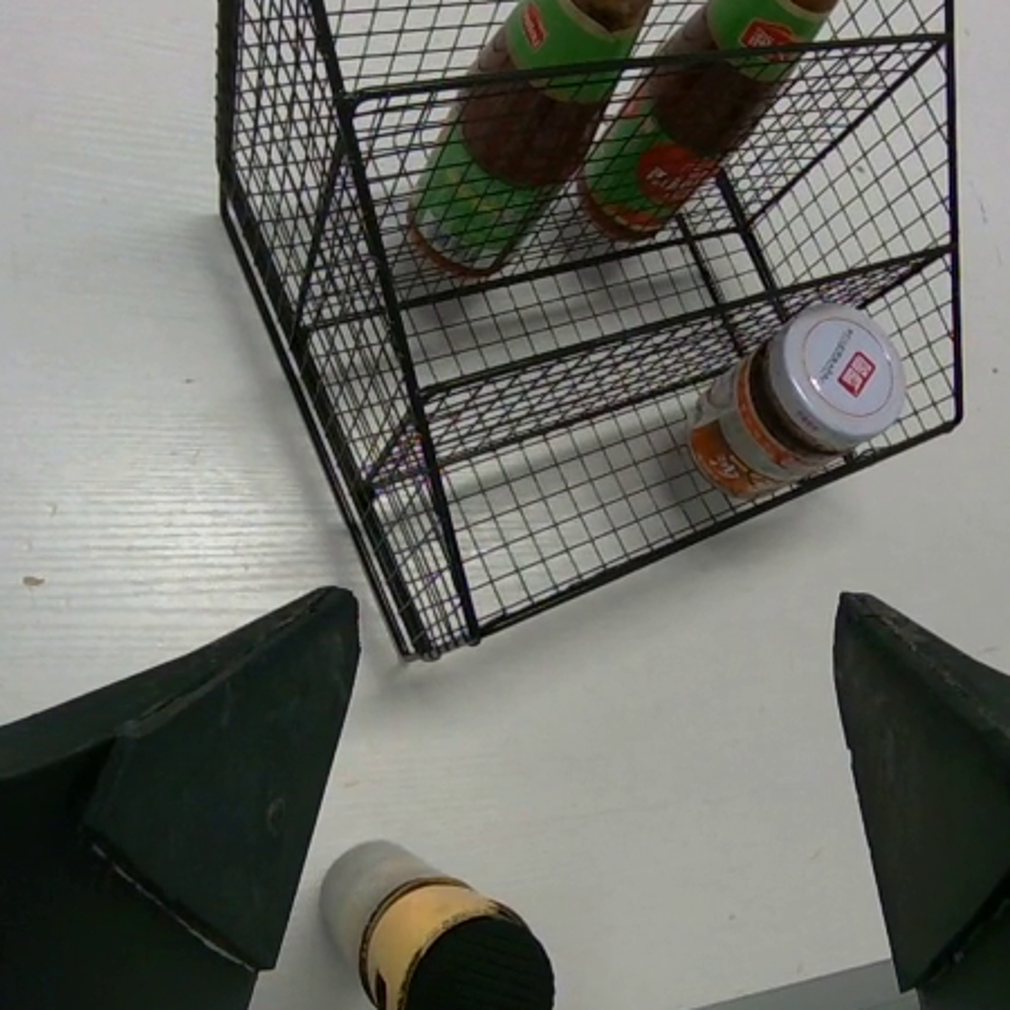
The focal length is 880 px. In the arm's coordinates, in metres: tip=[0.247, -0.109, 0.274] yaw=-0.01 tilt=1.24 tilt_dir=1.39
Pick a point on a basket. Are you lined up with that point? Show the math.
Basket: pixel (497, 420)
Where the gripper would land if it went straight down: (338, 716)
Gap right in the image ≈ 0.053 m
Gap up in the image ≈ 0.134 m
Image right, in the arm's axes = (cos(yaw), sin(yaw)) = (cos(-0.01), sin(-0.01)) = (1.000, -0.010)
Image up, in the arm's axes = (-sin(yaw), cos(yaw)) = (0.010, 1.000)
Move = gap right × image right + gap up × image up = 0.053 × (1.000, -0.010) + 0.134 × (0.010, 1.000) = (0.054, 0.133) m
Goal = tip + move = (0.247, -0.109) + (0.054, 0.133) = (0.301, 0.024) m
Distance to move = √(0.054² + 0.133²) = 0.144 m
Lined up (within 0.02 m)? 0.144 ≥ 0.02, so no
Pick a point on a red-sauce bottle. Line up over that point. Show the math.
Red-sauce bottle: pixel (687, 117)
Where the gripper would land if it went straight down: (338, 716)
Gap right in the image ≈ 0.094 m
Gap up in the image ≈ 0.236 m
Image right, in the arm's axes = (cos(yaw), sin(yaw)) = (cos(-0.01), sin(-0.01)) = (1.000, -0.010)
Image up, in the arm's axes = (-sin(yaw), cos(yaw)) = (0.010, 1.000)
Move = gap right × image right + gap up × image up = 0.094 × (1.000, -0.010) + 0.236 × (0.010, 1.000) = (0.096, 0.235) m
Goal = tip + move = (0.247, -0.109) + (0.096, 0.235) = (0.343, 0.126) m
Distance to move = √(0.096² + 0.235²) = 0.254 m
Lined up before the move (within 0.02 m)? 0.254 ≥ 0.02, so no
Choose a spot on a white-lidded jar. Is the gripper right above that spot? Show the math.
White-lidded jar: pixel (815, 393)
Where the gripper would land if it went straight down: (338, 716)
Gap right in the image ≈ 0.153 m
Gap up in the image ≈ 0.125 m
Image right, in the arm's axes = (cos(yaw), sin(yaw)) = (cos(-0.01), sin(-0.01)) = (1.000, -0.010)
Image up, in the arm's axes = (-sin(yaw), cos(yaw)) = (0.010, 1.000)
Move = gap right × image right + gap up × image up = 0.153 × (1.000, -0.010) + 0.125 × (0.010, 1.000) = (0.154, 0.123) m
Goal = tip + move = (0.247, -0.109) + (0.154, 0.123) = (0.401, 0.014) m
Distance to move = √(0.154² + 0.123²) = 0.197 m
Lined up (within 0.02 m)? 0.197 ≥ 0.02, so no
